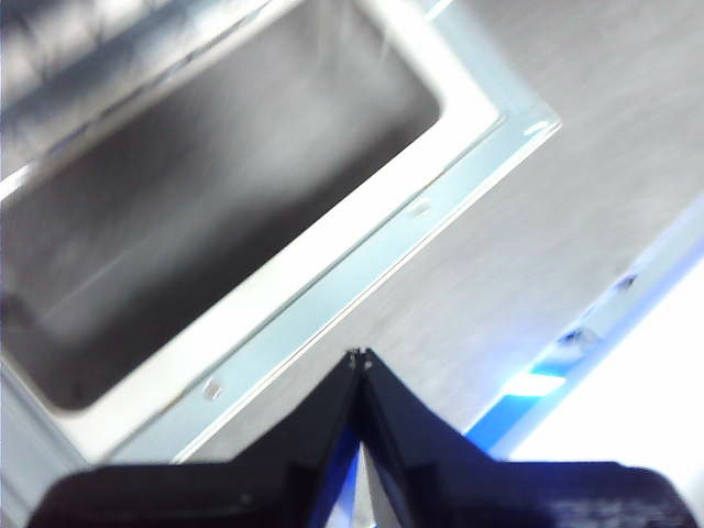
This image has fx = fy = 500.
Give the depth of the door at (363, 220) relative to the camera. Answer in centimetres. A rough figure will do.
25cm from the camera.
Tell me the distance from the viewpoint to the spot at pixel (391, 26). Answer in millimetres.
Maybe 305mm.
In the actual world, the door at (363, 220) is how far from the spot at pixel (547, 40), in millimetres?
Approximately 189mm.
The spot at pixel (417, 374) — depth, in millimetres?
Roughly 290mm from the viewpoint.
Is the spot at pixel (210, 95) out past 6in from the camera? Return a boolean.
True
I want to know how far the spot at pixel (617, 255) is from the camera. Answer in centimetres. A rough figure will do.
Roughly 33cm from the viewpoint.
